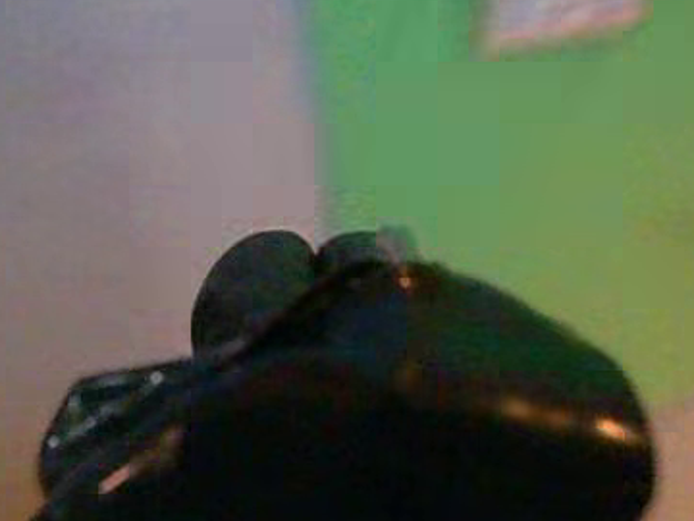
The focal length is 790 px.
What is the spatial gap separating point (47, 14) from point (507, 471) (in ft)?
0.562

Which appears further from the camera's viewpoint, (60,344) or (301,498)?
(60,344)

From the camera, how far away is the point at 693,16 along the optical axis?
0.261 meters

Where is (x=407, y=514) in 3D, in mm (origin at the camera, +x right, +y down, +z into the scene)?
(5, 21, 66)

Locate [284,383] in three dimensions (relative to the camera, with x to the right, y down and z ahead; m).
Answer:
(-0.005, 0.010, 0.066)

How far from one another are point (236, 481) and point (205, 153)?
0.167 meters

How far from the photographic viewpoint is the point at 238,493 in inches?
2.64

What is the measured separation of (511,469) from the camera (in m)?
0.064

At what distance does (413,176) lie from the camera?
0.830ft

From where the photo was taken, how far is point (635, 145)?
280 mm

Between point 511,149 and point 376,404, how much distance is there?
21.0 cm

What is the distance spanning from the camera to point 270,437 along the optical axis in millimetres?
66

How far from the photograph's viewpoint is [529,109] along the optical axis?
10.07 inches

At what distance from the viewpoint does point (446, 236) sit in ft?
0.889

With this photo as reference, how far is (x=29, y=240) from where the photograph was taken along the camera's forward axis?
0.716ft

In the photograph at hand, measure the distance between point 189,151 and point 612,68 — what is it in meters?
0.139

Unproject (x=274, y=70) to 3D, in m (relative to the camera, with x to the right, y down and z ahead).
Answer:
(-0.021, -0.053, 0.218)

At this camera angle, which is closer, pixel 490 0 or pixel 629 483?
pixel 629 483

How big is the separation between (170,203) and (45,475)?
153 millimetres

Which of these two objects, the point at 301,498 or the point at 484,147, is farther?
the point at 484,147
